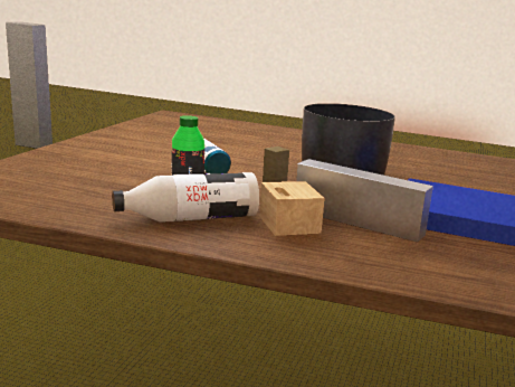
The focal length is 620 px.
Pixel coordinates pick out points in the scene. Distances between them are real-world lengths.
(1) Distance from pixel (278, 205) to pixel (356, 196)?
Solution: 0.134m
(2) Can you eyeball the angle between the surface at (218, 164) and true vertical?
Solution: 0°
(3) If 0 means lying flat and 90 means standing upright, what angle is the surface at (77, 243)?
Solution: 90°
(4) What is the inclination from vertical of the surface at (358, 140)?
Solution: 1°
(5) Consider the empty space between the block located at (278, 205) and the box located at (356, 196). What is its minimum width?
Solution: 0.007m
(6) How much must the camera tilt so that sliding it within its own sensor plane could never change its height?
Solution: 72°
